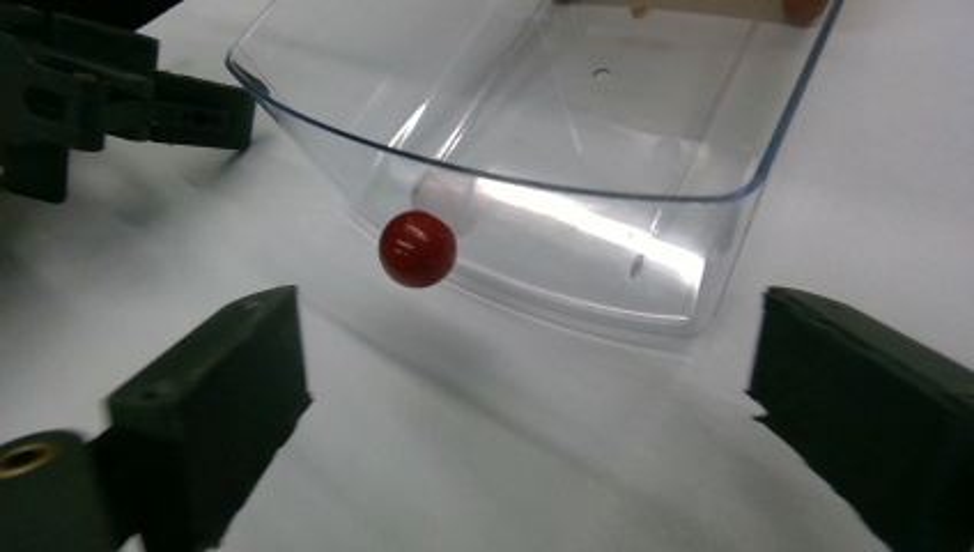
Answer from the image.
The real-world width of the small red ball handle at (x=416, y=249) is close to 1.7 cm.
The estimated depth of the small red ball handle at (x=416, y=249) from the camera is 10.9 cm.
